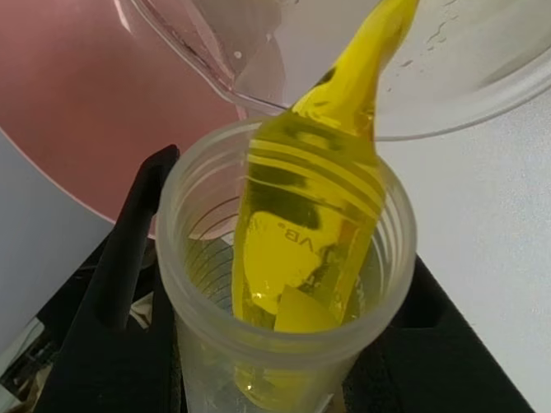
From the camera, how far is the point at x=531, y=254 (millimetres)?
approximately 240 millimetres

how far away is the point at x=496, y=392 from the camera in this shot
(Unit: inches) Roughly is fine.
approximately 3 inches

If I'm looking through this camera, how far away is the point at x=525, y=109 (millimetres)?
approximately 196 millimetres

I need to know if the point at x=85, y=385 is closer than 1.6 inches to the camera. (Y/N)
N

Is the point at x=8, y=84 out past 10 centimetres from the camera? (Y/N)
Y

